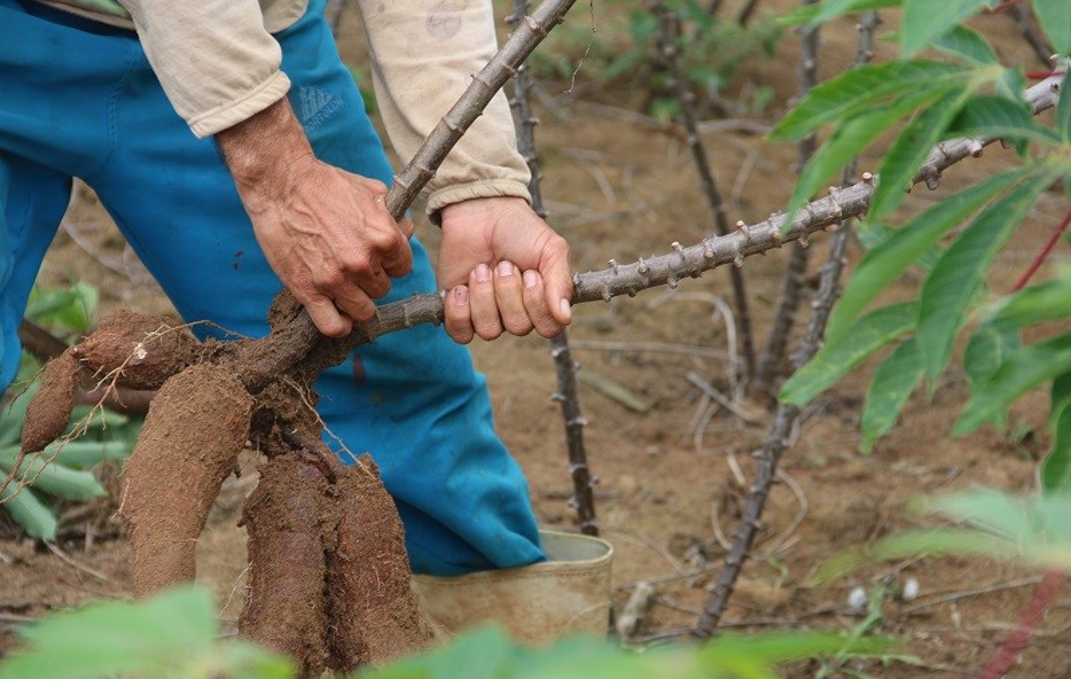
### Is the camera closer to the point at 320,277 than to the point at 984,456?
yes

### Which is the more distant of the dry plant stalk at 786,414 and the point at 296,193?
the dry plant stalk at 786,414

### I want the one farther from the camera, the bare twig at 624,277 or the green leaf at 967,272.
the bare twig

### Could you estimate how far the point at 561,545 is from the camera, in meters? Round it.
about 1.7 m

